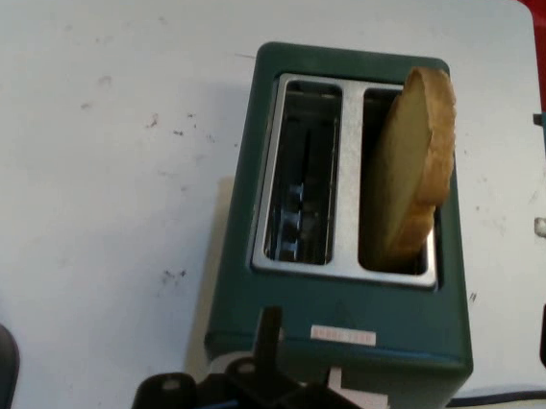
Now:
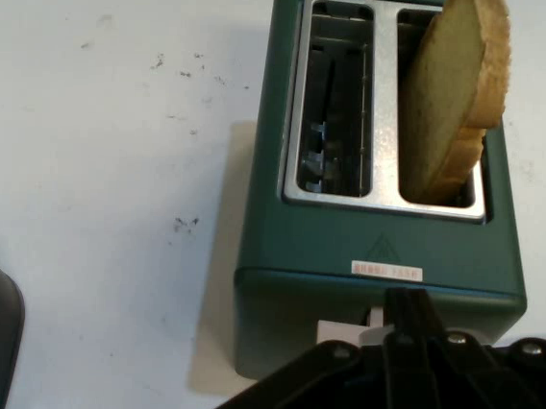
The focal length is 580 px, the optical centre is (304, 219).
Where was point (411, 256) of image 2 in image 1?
[366, 321]
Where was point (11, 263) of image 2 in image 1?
[7, 315]
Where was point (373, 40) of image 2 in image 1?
[341, 117]
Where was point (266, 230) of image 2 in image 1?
[235, 297]
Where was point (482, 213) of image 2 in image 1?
[433, 281]
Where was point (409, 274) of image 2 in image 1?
[364, 338]
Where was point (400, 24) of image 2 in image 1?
[367, 101]
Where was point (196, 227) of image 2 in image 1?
[183, 279]
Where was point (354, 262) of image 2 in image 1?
[313, 327]
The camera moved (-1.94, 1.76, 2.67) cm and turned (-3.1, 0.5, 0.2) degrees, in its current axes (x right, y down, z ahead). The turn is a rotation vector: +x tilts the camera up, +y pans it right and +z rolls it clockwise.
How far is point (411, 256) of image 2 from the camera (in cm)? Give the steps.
In image 1: (366, 321)
Lens distortion: small
With the camera's turn undone = (366, 321) rotated by (3.1, -0.5, -0.2) degrees = (361, 289)
Shift in x = 361 − 411 = -50 px
Pixels from centre = 361 − 304 = 57 px
Depth = (focal length × move right − pixels from centre × move ahead) ÷ shift = (580 × (-1.94) − 57 × 2.67) ÷ (-50) = (-1125.2 − 152.19) ÷ (-50) = -1277.39 ÷ (-50) = 25.5 cm
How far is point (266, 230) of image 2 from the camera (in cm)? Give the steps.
In image 1: (235, 297)
Lens distortion: small
With the camera's turn undone = (235, 297) rotated by (3.1, -0.5, -0.2) degrees = (230, 266)
Shift in x = 230 − 266 = -36 px
Pixels from centre = 230 − 304 = -74 px
Depth = (focal length × move right − pixels from centre × move ahead) ÷ shift = (580 × (-1.94) − (-74) × 2.67) ÷ (-36) = (-1125.2 − (-197.58)) ÷ (-36) = -927.62 ÷ (-36) = 25.8 cm
